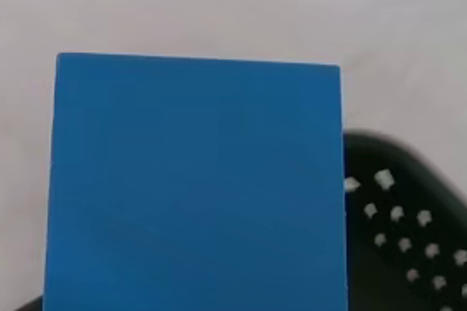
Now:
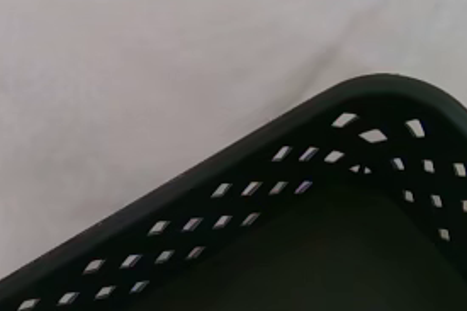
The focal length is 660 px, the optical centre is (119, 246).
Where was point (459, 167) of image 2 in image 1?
[425, 214]
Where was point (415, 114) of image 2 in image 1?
[386, 165]
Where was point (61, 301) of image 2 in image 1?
moved
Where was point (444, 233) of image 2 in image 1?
[412, 274]
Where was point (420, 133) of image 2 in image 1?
[389, 182]
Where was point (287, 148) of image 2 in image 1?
moved
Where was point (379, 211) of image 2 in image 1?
[354, 252]
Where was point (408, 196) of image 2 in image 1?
[379, 240]
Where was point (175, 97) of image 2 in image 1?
hidden
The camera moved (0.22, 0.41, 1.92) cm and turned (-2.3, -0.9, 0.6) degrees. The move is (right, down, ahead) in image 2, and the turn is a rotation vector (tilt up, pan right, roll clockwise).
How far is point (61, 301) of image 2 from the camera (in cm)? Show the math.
Match in image 1: it moved, so can't triangulate
Depth by eye ≈ 21.4 cm
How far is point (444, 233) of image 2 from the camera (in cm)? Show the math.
Match in image 1: (412, 274)
Lens distortion: small
Without the rotation = (412, 274) rotated by (2.3, 0.9, -0.6) degrees = (424, 244)
Parallax in x = 424 - 444 = -20 px
Pixels from centre = 424 - 119 = 305 px
Depth = (focal length × move right - pixels from centre × move ahead) / parallax = (660 × 0.22 - 305 × 1.92) / (-20) = (145.2 - 585.6) / (-20) = -440.4 / (-20) = 22.0 cm
